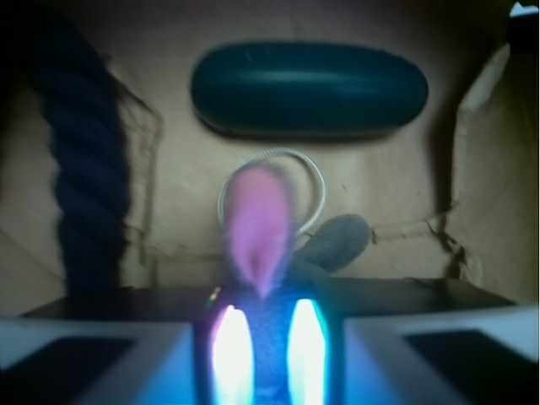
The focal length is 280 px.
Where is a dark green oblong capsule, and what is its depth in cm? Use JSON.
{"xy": [308, 89], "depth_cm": 7.3}
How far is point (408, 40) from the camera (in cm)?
9.6
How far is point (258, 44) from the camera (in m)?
0.073
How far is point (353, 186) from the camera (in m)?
0.096
